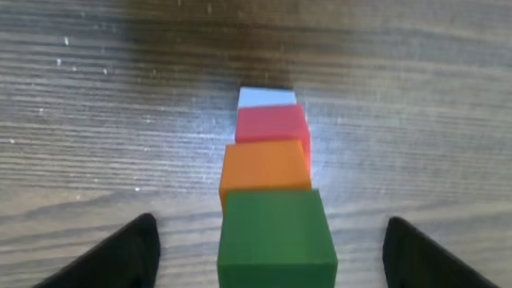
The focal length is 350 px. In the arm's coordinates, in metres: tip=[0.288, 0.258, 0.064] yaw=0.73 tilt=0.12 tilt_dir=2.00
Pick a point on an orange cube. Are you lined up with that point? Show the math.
Orange cube: at (266, 165)
Going straight down, the gripper lands at: (270, 233)
Offset right in the image ≈ -0.002 m
Offset up in the image ≈ 0.015 m
Image right, in the arm's axes = (cos(yaw), sin(yaw)) = (cos(0.73), sin(0.73)) = (0.745, 0.667)
Image up, in the arm's axes = (-sin(yaw), cos(yaw)) = (-0.667, 0.745)
Move = offset right * image right + offset up * image up = -0.002 * (0.745, 0.667) + 0.015 * (-0.667, 0.745) = (-0.011, 0.010) m
Target = tip + move = (0.288, 0.258) + (-0.011, 0.010) = (0.277, 0.268) m
Distance to move = sqrt((-0.011)^2 + 0.010^2) = 0.015 m
Lined up (within 0.02 m)? 0.015 < 0.02, so yes
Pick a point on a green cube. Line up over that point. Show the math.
Green cube: at (276, 244)
Going straight down, the gripper lands at: (270, 233)
Offset right in the image ≈ 0.000 m
Offset up in the image ≈ 0.011 m, ignoring height (the point only appears below the landing spot because of the viewpoint)
Image right, in the arm's axes = (cos(yaw), sin(yaw)) = (cos(0.73), sin(0.73)) = (0.745, 0.667)
Image up, in the arm's axes = (-sin(yaw), cos(yaw)) = (-0.667, 0.745)
Move = offset right * image right + offset up * image up = 0.000 * (0.745, 0.667) + 0.011 * (-0.667, 0.745) = (-0.007, 0.008) m
Target = tip + move = (0.288, 0.258) + (-0.007, 0.008) = (0.281, 0.266) m
Distance to move = sqrt((-0.007)^2 + 0.008^2) = 0.011 m
Lined up already (within 0.02 m)? 0.011 < 0.02, so yes
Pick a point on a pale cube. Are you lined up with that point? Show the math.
Pale cube: at (266, 97)
Going straight down, the gripper lands at: (270, 233)
Offset right in the image ≈ -0.001 m
Offset up in the image ≈ 0.017 m
Image right, in the arm's axes = (cos(yaw), sin(yaw)) = (cos(0.73), sin(0.73)) = (0.745, 0.667)
Image up, in the arm's axes = (-sin(yaw), cos(yaw)) = (-0.667, 0.745)
Move = offset right * image right + offset up * image up = -0.001 * (0.745, 0.667) + 0.017 * (-0.667, 0.745) = (-0.012, 0.012) m
Target = tip + move = (0.288, 0.258) + (-0.012, 0.012) = (0.276, 0.270) m
Distance to move = sqrt((-0.012)^2 + 0.012^2) = 0.017 m
Lined up (within 0.02 m)? 0.017 < 0.02, so yes
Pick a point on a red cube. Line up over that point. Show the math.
Red cube: at (271, 123)
Going straight down, the gripper lands at: (270, 233)
Offset right in the image ≈ 0.000 m
Offset up in the image ≈ 0.018 m
Image right, in the arm's axes = (cos(yaw), sin(yaw)) = (cos(0.73), sin(0.73)) = (0.745, 0.667)
Image up, in the arm's axes = (-sin(yaw), cos(yaw)) = (-0.667, 0.745)
Move = offset right * image right + offset up * image up = 0.000 * (0.745, 0.667) + 0.018 * (-0.667, 0.745) = (-0.012, 0.013) m
Target = tip + move = (0.288, 0.258) + (-0.012, 0.013) = (0.276, 0.271) m
Distance to move = sqrt((-0.012)^2 + 0.013^2) = 0.018 m
Lined up already (within 0.02 m)? 0.018 < 0.02, so yes
